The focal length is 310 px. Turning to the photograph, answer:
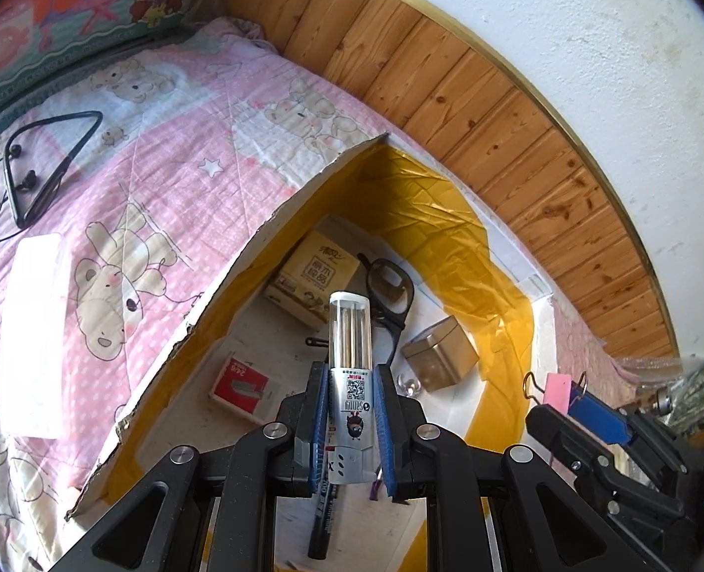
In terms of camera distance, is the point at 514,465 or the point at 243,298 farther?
the point at 243,298

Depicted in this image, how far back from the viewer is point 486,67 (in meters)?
0.36

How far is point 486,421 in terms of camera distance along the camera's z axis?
0.769ft

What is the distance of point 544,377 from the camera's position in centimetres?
20.8

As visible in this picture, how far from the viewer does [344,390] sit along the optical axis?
0.11m

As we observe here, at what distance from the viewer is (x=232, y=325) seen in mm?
215

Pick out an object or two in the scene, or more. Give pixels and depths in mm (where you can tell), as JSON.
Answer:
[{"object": "open cardboard box", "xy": [233, 272]}, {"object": "black pen", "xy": [323, 521], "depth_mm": 171}, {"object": "white slab", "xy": [34, 332]}]

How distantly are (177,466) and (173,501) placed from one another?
13mm

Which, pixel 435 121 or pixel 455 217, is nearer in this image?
pixel 455 217

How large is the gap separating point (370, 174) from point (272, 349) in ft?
0.56

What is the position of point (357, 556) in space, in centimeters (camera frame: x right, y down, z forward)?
(0.6, 21.6, 17.5)

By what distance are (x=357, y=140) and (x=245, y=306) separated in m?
0.31

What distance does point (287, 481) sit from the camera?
64 mm

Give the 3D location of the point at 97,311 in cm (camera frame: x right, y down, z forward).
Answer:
(-18.5, 1.7, 16.6)

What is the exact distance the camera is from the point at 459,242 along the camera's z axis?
10.79 inches

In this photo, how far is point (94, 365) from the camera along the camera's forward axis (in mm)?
149

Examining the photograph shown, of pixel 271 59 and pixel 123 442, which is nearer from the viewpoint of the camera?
pixel 123 442

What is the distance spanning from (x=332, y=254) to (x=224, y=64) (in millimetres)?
384
